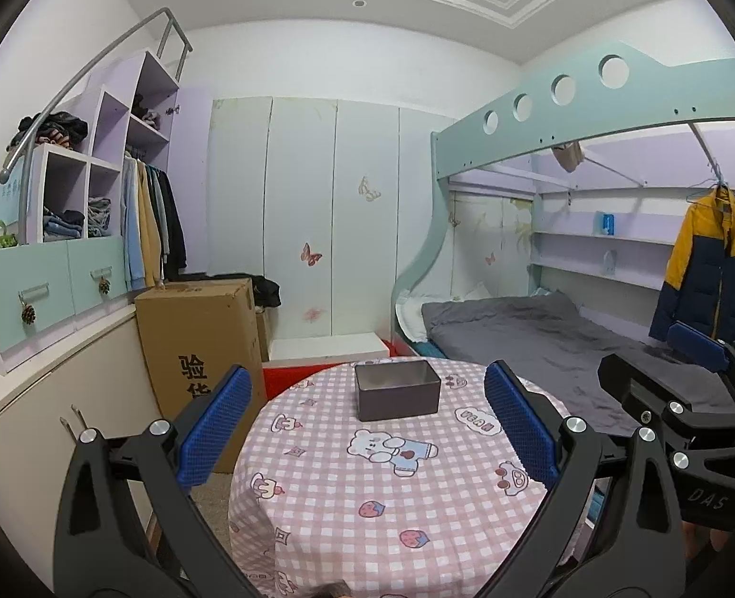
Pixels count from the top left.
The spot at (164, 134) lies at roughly 3.9 feet from the camera.
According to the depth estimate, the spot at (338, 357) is 4.9 feet from the camera.
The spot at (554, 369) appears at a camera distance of 3.2 feet.
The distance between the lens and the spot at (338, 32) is 4.4 feet.
